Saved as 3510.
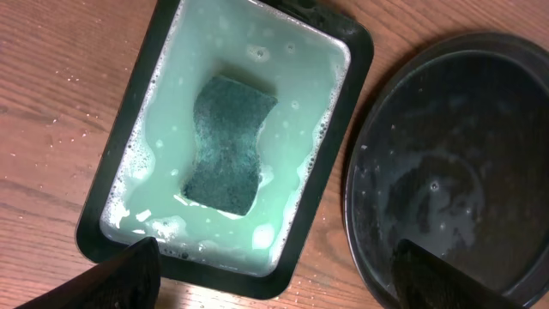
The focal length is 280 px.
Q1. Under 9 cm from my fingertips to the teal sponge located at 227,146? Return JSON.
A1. {"value": false}

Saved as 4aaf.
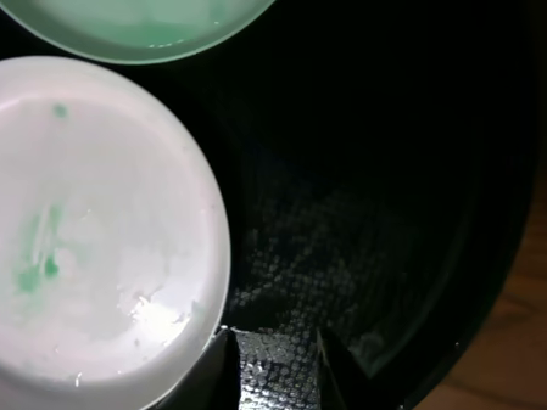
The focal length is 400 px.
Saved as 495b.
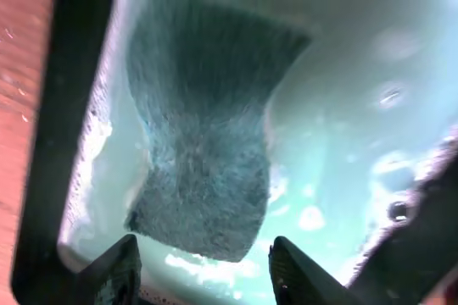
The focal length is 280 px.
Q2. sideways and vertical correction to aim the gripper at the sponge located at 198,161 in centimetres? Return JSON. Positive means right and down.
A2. {"right_cm": -0.1, "down_cm": -1.3}

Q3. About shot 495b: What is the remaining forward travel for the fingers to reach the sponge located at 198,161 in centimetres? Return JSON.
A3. {"value_cm": 4.1}

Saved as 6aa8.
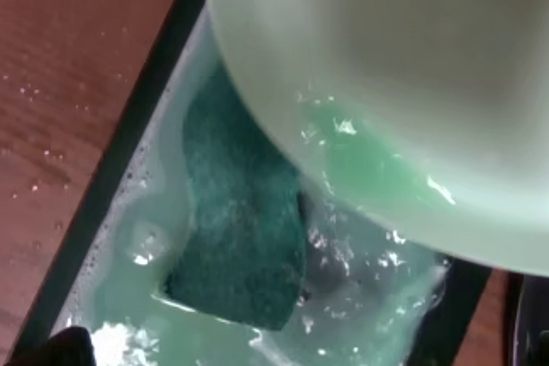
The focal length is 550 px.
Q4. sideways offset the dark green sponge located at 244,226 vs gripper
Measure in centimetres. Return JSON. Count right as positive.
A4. {"right_cm": -3.3}

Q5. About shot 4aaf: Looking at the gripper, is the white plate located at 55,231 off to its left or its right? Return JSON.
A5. {"value": "left"}

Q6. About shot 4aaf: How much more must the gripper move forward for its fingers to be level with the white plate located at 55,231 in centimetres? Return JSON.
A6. {"value_cm": 11.4}

